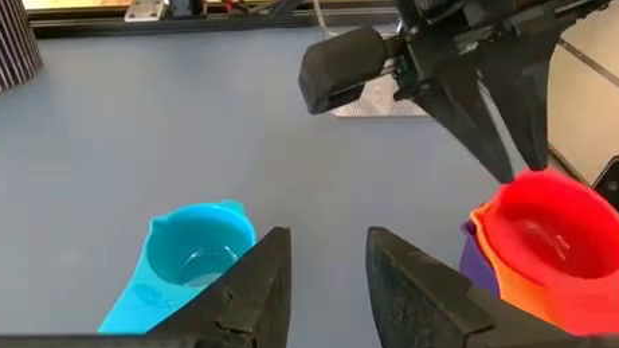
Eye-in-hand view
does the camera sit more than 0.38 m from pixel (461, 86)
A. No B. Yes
A. No
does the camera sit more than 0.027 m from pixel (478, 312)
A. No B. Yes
B. Yes
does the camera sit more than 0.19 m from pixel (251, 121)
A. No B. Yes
B. Yes
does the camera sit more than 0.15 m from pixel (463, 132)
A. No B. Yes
B. Yes
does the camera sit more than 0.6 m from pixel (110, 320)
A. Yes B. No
B. No
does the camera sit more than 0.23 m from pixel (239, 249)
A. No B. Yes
B. Yes
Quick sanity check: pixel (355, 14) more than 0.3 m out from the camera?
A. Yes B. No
A. Yes
